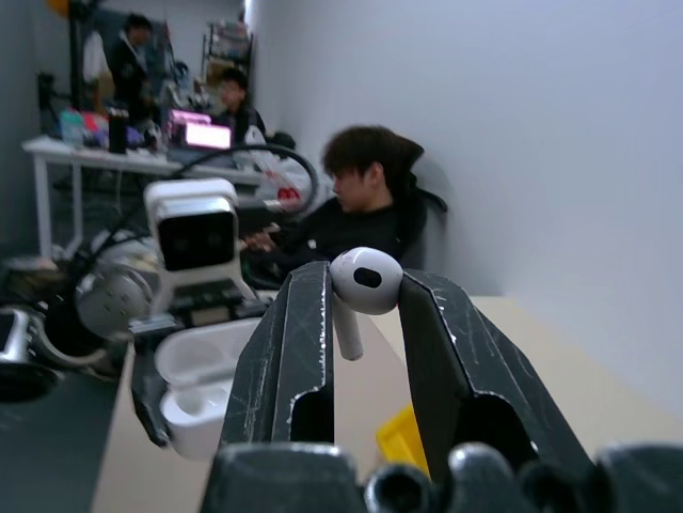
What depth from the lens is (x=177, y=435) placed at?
0.501 ft

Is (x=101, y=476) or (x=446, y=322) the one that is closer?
(x=446, y=322)

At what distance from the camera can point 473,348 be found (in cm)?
6.6

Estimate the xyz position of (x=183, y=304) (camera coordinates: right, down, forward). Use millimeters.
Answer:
(-86, 27, 234)

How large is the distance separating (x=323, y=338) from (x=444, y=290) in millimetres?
27

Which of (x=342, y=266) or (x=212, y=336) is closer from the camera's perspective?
(x=342, y=266)

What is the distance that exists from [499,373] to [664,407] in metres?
0.751

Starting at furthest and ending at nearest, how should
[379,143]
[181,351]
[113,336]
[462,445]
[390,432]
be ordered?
[379,143]
[390,432]
[113,336]
[181,351]
[462,445]

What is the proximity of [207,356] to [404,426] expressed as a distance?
296 millimetres

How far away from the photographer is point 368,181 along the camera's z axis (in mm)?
1203

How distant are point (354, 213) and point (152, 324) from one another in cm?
105.8

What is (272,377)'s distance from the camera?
61mm

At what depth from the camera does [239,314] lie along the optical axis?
0.223 m

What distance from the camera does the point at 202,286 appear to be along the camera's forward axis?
9.57 inches

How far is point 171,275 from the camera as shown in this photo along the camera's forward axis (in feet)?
0.769

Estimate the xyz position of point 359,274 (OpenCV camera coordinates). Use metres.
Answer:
(0.005, 0.004, 0.098)

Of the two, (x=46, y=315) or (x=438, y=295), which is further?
(x=46, y=315)

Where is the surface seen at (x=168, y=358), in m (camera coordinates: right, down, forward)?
(-0.072, 0.044, 0.180)

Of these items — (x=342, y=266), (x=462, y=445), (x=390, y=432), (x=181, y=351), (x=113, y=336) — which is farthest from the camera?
(x=390, y=432)

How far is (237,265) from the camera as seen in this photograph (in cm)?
24.6

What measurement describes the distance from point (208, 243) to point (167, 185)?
0.037 m

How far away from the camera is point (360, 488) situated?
44mm
